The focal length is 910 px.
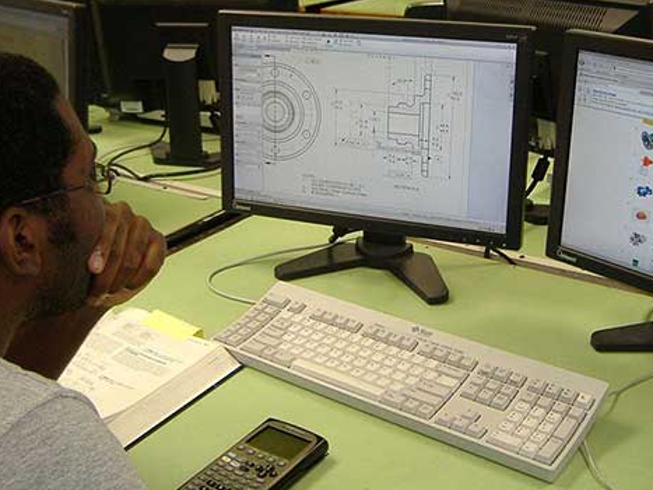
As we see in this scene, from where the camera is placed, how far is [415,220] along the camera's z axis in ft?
5.16

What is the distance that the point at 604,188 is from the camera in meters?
1.38

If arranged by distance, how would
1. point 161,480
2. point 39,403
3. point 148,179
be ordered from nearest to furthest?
1. point 39,403
2. point 161,480
3. point 148,179

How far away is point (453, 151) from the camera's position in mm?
1504

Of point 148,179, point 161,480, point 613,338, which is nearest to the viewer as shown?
point 161,480

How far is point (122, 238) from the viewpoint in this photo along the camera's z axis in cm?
122

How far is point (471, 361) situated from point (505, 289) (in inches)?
14.0

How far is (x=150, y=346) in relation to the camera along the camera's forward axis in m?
1.38

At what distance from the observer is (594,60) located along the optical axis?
1.33 m

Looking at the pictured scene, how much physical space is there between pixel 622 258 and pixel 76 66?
3.41 feet

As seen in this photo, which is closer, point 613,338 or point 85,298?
point 85,298

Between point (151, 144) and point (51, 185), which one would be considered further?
point (151, 144)

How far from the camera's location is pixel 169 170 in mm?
2265

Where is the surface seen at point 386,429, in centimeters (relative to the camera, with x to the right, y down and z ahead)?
(8, 24, 121)

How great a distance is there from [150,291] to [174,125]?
29.9 inches

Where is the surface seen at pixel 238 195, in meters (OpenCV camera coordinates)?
(-0.16, -0.09, 1.68)

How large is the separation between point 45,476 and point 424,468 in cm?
53

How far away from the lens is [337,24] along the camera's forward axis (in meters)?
1.50

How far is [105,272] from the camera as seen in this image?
1155 millimetres

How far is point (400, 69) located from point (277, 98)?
0.23m

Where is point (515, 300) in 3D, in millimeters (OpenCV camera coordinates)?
(324, 95, 1570)

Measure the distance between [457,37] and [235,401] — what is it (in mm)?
658

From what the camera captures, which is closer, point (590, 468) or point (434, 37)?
point (590, 468)
